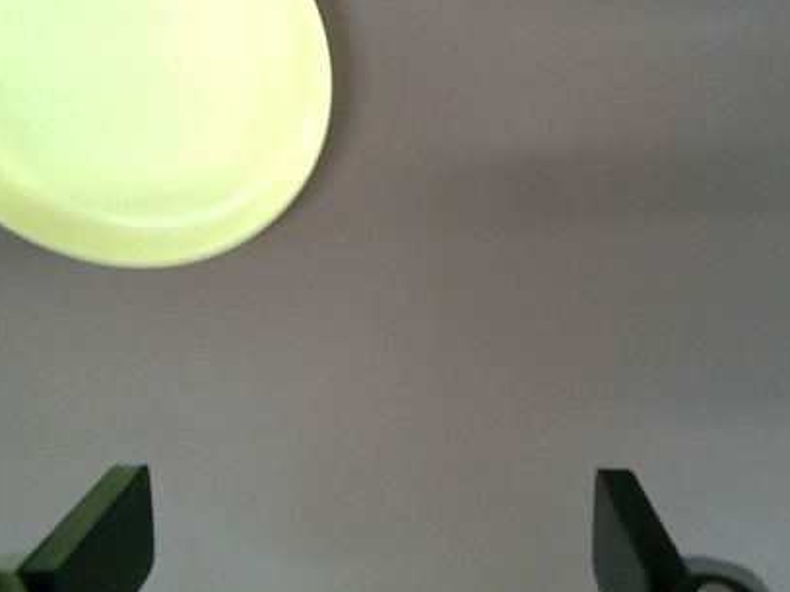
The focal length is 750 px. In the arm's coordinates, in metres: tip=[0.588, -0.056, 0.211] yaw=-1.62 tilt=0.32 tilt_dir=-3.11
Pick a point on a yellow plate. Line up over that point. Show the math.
Yellow plate: at (101, 41)
Spot straight below the gripper: (391, 155)
Offset right in the image ≈ -0.123 m
Offset up in the image ≈ 0.056 m
Image right, in the arm's axes = (cos(yaw), sin(yaw)) = (cos(-1.62), sin(-1.62)) = (-0.049, -0.999)
Image up, in the arm's axes = (-sin(yaw), cos(yaw)) = (0.999, -0.049)
Move = offset right × image right + offset up × image up = -0.123 × (-0.049, -0.999) + 0.056 × (0.999, -0.049) = (0.062, 0.120) m
Goal = tip + move = (0.588, -0.056) + (0.062, 0.120) = (0.650, 0.064) m
Distance to move = √(0.062² + 0.120²) = 0.135 m
Lined up already (within 0.02 m)? 0.135 ≥ 0.02, so no
